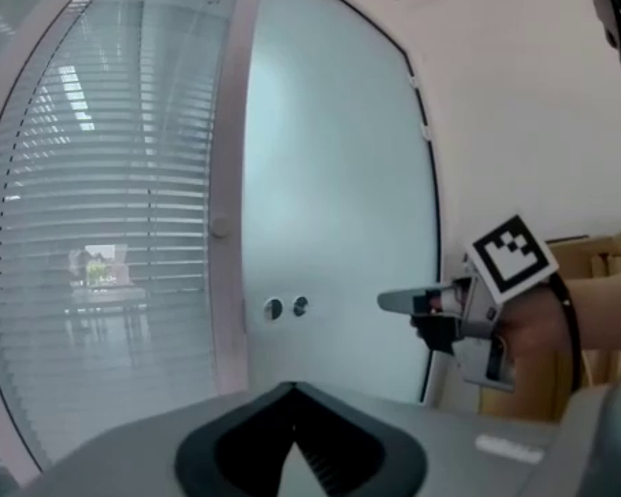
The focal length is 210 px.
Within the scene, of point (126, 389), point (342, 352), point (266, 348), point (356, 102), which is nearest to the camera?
point (126, 389)

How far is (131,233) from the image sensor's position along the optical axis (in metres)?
0.222

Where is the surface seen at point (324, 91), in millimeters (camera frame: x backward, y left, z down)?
(-499, -48, -420)

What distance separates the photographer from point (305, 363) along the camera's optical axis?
399 millimetres

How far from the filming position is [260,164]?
1.220ft

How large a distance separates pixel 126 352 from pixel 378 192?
0.670 metres

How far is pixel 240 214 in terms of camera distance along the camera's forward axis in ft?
1.018

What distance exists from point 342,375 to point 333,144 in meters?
0.578

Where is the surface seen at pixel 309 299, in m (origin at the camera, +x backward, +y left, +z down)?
(-0.416, 0.000, 0.104)

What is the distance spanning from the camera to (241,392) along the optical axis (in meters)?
0.283

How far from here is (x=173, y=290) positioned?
0.250 meters

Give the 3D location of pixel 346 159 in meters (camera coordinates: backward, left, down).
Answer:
(-0.519, -0.094, -0.226)

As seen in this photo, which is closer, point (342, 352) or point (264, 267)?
point (264, 267)

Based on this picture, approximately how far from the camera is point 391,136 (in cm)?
67.9

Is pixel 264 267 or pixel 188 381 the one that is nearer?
pixel 188 381

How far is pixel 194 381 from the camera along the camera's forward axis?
0.250 metres

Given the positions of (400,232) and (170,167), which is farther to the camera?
(400,232)

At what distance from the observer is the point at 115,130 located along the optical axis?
206 millimetres

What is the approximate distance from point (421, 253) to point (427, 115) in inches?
26.57

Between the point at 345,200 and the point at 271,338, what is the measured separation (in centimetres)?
35.5

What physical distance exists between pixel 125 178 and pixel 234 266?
0.207 m

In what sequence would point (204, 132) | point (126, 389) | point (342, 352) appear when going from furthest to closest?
point (342, 352) > point (204, 132) > point (126, 389)

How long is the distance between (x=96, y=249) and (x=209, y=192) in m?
0.183
